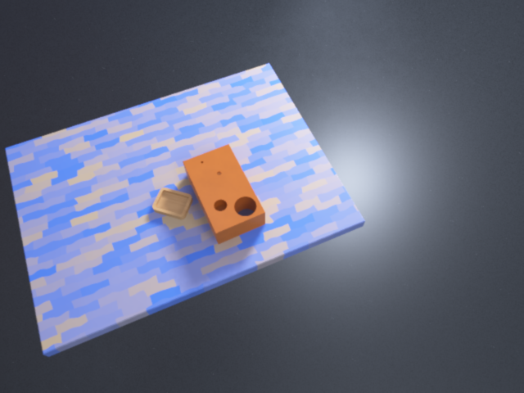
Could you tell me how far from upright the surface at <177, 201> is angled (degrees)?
90 deg
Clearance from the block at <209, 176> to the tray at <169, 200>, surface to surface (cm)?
1.1 centimetres
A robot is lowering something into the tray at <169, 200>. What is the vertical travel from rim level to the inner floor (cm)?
0.8 centimetres
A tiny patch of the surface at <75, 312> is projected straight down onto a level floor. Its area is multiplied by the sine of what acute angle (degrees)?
90 deg
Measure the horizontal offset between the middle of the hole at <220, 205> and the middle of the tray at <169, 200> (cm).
12.1 centimetres
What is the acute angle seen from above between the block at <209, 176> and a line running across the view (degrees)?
65 deg
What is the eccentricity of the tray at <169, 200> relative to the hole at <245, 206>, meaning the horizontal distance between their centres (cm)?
17.5 centimetres
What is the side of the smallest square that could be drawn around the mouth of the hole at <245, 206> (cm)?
4.9 centimetres
